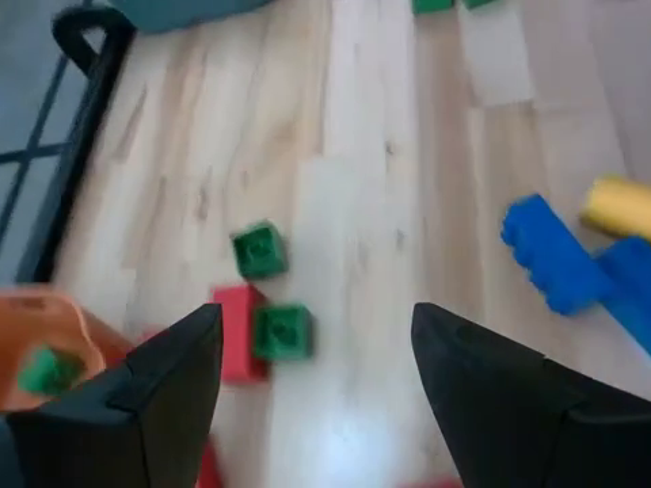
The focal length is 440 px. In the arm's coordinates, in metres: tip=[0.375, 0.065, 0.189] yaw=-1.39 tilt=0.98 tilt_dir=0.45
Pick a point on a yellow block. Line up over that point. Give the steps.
Yellow block: pixel (632, 209)
Spot straight below the gripper: (413, 442)
Error right in the image ≈ 0.137 m
Error up in the image ≈ 0.102 m
Image right, in the arm's axes = (cos(yaw), sin(yaw)) = (cos(-1.39), sin(-1.39)) = (0.180, -0.984)
Image up, in the arm's axes = (-sin(yaw), cos(yaw)) = (0.984, 0.180)
Move = error right × image right + error up × image up = 0.137 × (0.180, -0.984) + 0.102 × (0.984, 0.180) = (0.125, -0.116) m
Goal = tip + move = (0.375, 0.065) + (0.125, -0.116) = (0.500, -0.051) m
Distance to move = √(0.125² + (-0.116)²) = 0.171 m
Lined up before the move (within 0.02 m)? 0.171 ≥ 0.02, so no
